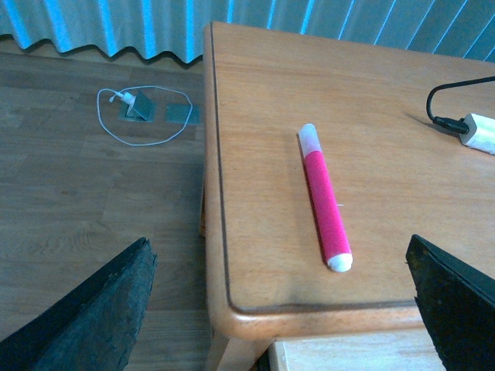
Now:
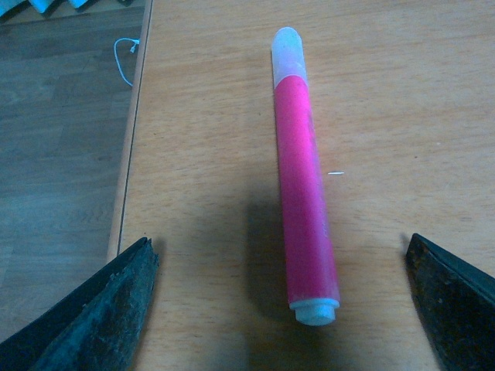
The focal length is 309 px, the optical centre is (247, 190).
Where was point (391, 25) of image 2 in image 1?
[360, 133]
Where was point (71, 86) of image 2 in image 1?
[42, 120]
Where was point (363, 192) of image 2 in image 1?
[354, 216]
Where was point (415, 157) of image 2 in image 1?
[378, 202]
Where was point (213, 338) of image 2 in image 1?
[288, 277]
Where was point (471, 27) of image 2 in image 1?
[399, 143]
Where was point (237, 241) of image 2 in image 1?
[292, 232]
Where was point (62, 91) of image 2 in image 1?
[31, 122]
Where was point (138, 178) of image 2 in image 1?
[229, 193]
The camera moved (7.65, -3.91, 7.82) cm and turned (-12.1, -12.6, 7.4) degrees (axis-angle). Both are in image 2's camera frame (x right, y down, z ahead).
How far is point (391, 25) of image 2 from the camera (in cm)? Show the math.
Match in image 1: (360, 133)
Lens distortion: small
Without the rotation = (360, 133) rotated by (12.1, 12.6, -7.4) degrees = (443, 28)
Disparity in x = 443 − 391 = 52 px
Pixels from centre = 443 − 247 = 196 px
Depth = (focal length × move right − pixels from centre × move ahead) / disparity = (309 × 7.65 − 196 × 7.82) / 52 = (2363.85 − 1532.72) / 52 = 831.13 / 52 = 16.0 cm
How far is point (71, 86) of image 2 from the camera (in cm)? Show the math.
Match in image 1: (42, 120)
Lens distortion: small
Without the rotation = (42, 120) rotated by (12.1, 12.6, -7.4) degrees = (109, 82)
Disparity in x = 109 − 71 = 38 px
Pixels from centre = 109 − 247 = -138 px
Depth = (focal length × move right − pixels from centre × move ahead) / disparity = (309 × 7.65 − (-138) × 7.82) / 38 = (2363.85 − (-1079.16)) / 38 = 3443.01 / 38 = 90.6 cm
